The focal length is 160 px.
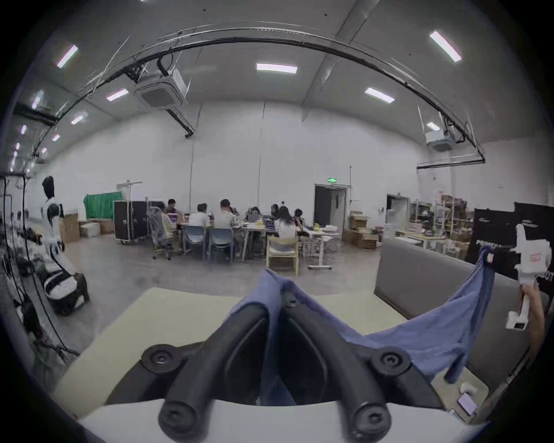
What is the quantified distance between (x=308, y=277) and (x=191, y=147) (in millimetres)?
5950

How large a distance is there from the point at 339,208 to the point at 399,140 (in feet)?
17.160

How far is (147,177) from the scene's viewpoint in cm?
515.8

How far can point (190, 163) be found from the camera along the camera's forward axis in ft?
17.594

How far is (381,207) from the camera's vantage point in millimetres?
6518

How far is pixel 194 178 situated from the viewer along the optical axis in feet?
17.884

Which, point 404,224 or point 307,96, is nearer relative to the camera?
point 307,96

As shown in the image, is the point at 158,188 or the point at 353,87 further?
the point at 158,188

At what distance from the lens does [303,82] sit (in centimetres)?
416.6

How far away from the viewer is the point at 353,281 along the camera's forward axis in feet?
8.516

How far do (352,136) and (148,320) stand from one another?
794.8 cm

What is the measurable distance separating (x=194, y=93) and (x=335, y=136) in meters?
5.835

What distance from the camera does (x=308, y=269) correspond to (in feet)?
10.444

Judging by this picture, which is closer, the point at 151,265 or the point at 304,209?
the point at 151,265

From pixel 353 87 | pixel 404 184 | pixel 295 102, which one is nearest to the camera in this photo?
pixel 353 87

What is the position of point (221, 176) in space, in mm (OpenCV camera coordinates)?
(-2012, -1652, 5570)

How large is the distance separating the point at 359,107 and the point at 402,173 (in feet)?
13.178

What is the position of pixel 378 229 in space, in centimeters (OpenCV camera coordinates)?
(435.3, 29.2, 618.6)

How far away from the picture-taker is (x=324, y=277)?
9.227 ft

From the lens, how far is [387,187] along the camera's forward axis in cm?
644.6

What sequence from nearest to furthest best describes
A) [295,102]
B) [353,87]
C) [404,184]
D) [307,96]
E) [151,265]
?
[151,265], [353,87], [307,96], [295,102], [404,184]

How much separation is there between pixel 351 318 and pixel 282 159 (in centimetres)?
569.9

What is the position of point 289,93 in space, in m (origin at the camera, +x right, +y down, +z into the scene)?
(0.469, -4.804, 4.854)
